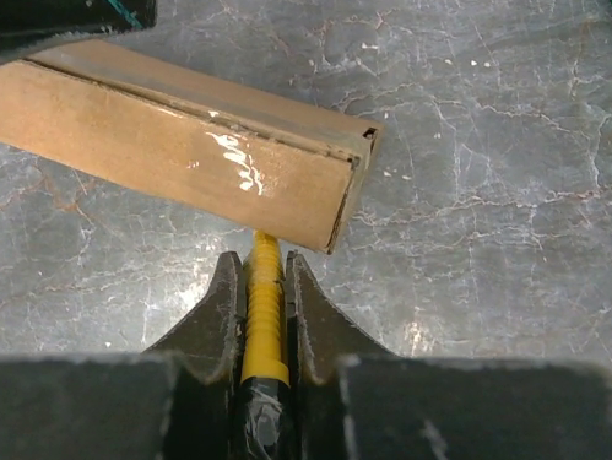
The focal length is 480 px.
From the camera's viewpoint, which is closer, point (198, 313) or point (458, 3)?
point (198, 313)

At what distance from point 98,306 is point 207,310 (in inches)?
8.37

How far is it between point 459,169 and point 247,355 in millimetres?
204

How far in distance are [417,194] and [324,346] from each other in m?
0.197

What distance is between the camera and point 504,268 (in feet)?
0.856

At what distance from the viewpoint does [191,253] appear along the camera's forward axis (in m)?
0.278

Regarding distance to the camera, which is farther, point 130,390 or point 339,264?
point 339,264

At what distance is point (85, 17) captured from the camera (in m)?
0.113

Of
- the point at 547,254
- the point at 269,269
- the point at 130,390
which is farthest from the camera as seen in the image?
the point at 547,254

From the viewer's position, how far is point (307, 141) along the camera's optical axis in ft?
0.444

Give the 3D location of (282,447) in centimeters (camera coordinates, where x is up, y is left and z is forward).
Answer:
(-3.4, 0.4, 7.7)

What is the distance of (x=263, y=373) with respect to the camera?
87mm

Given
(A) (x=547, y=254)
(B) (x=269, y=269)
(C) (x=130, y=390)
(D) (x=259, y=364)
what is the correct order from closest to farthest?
(C) (x=130, y=390) < (D) (x=259, y=364) < (B) (x=269, y=269) < (A) (x=547, y=254)

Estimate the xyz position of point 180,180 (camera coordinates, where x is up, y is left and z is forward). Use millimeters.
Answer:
(16, 40, 149)

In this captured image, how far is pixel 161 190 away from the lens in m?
0.154

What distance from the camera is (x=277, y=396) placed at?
0.083m

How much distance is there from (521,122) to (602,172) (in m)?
0.048

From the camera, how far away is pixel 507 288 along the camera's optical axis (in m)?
0.261

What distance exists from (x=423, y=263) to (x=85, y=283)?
0.199m

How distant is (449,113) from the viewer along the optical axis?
0.874ft

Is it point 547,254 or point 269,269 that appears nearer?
point 269,269

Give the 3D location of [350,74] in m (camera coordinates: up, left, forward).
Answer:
(0.089, -0.025, 0.272)

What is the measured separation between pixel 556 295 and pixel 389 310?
0.282ft
